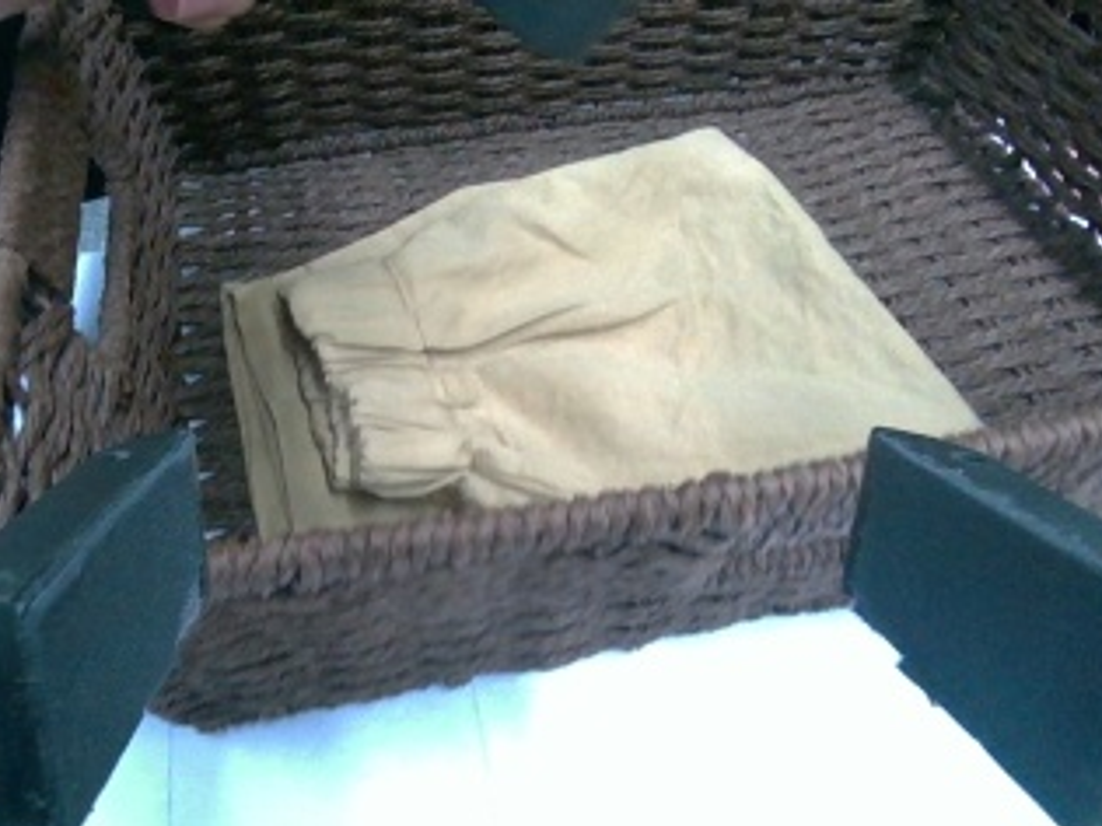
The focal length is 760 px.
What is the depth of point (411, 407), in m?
0.24
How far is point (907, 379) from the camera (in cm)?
25.1
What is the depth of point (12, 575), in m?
0.06
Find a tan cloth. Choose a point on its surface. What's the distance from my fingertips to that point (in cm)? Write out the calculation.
Where the fingertips would meet: at (513, 463), depth ≈ 11.2 cm
Tan cloth: at (606, 327), depth ≈ 27.6 cm
Forward = object depth - fingertip depth = 27.6 - 11.2 = 16.4 cm
Right of the fingertips ≈ 4.7 cm
Down from the fingertips ≈ -4.0 cm
Distance = √(forward² + right² + down²) = √(16.4² + 4.7² + (-4.0)²) = 17.5 cm
